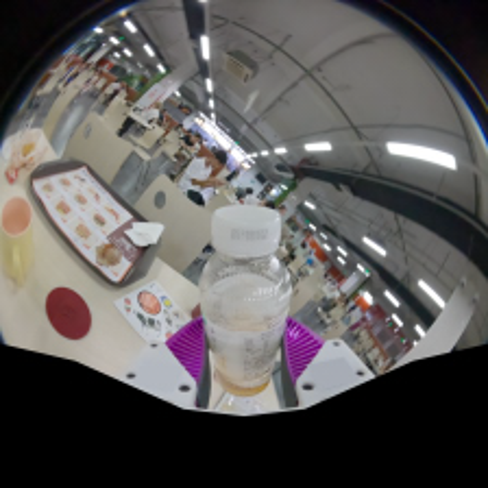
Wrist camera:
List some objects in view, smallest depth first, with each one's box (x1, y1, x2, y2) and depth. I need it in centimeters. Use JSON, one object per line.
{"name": "white crumpled tissue", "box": [124, 222, 163, 246], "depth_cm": 45.6}
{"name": "beige chair", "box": [135, 174, 211, 272], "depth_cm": 77.6}

